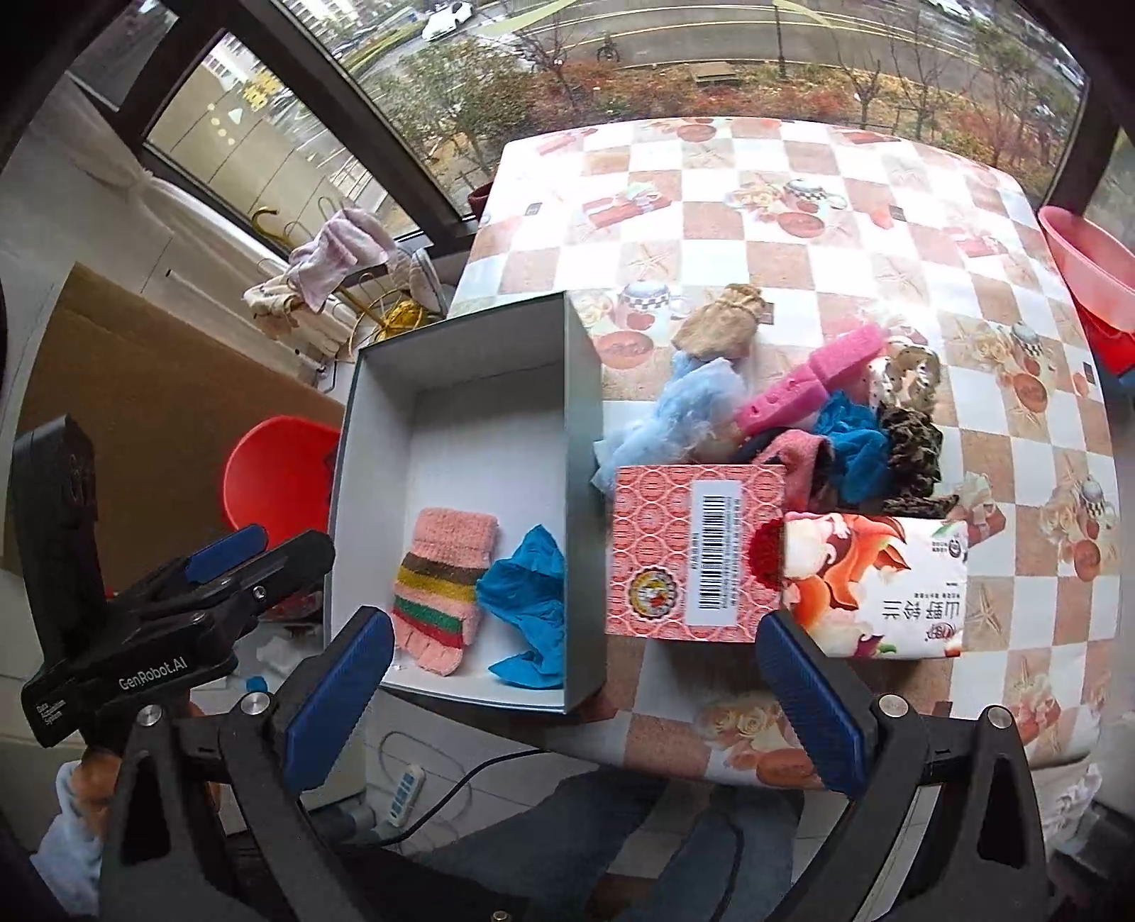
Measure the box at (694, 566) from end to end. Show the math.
Physical size ≈ 7.5 cm
Edge pixels: (693, 640), (697, 464)
Apparent size = √((697 - 693)² + (640 - 464)²) = 176 px
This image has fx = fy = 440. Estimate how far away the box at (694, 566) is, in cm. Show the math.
Distance from the camera = focal length × physical size / apparent size = 440 × 7.5 / 176 = 18.8 cm
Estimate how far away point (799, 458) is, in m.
0.258
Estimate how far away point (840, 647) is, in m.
0.215
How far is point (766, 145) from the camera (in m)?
0.376
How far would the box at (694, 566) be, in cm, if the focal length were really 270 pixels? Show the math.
Distance from the camera = focal length × physical size / apparent size = 270 × 7.5 / 176 = 11.5 cm
